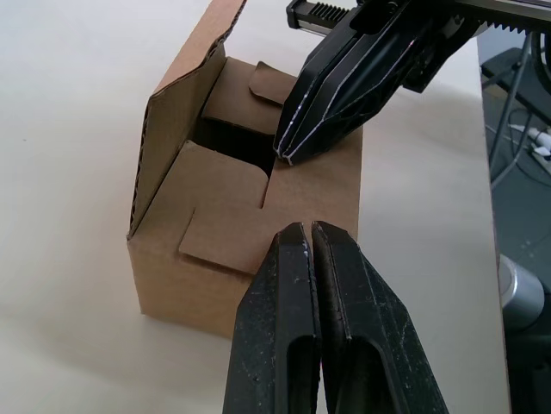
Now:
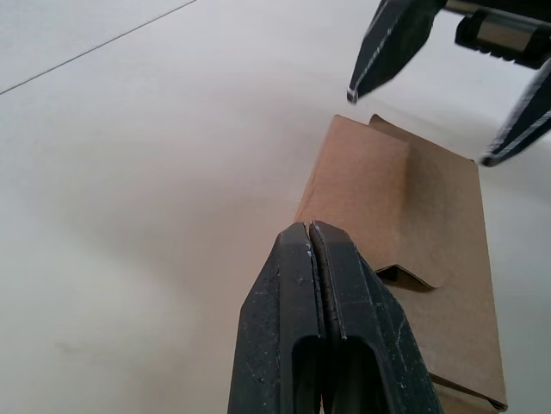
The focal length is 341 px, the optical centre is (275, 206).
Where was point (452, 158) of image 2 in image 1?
hidden
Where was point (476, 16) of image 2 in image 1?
moved
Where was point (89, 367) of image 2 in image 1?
out of view
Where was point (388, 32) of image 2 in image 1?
moved
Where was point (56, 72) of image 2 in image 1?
out of view
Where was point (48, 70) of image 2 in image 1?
out of view
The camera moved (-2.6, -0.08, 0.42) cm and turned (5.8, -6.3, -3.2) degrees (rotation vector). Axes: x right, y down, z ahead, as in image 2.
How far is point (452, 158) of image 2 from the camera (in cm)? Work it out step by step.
Same point in image 1: hidden, so can't triangulate
Depth by eye ~ 14.0 cm
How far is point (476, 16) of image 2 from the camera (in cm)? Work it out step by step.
Same point in image 1: it moved, so can't triangulate
Depth by eye ~ 13.2 cm
